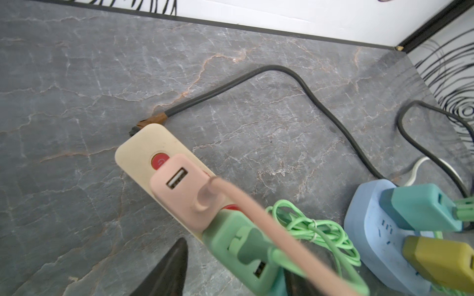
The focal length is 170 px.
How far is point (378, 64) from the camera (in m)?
0.374
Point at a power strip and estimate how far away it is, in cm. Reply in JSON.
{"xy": [376, 235], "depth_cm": 17.9}
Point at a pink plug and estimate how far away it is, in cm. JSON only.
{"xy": [178, 180], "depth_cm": 9.2}
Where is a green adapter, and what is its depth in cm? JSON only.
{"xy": [257, 272], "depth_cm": 8.9}
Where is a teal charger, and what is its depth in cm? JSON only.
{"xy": [418, 207], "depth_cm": 16.3}
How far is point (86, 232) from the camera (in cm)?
13.1
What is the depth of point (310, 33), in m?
0.362
